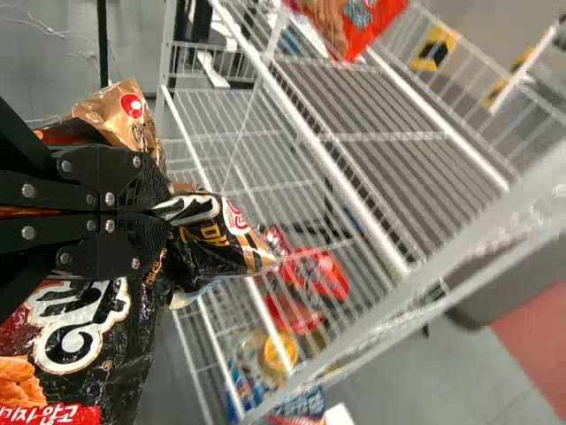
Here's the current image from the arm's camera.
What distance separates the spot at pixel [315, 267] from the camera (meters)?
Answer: Somewhere near 0.695 m.
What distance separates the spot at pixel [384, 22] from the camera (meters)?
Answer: Somewhere near 0.518 m.
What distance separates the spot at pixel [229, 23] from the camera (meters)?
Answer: Somewhere near 0.486 m.
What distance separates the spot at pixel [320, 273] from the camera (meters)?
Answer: Somewhere near 0.689 m.
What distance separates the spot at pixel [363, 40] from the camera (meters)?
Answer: Somewhere near 0.529 m.
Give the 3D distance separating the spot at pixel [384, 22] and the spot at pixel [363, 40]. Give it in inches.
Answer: Around 1.5 in, point to point.
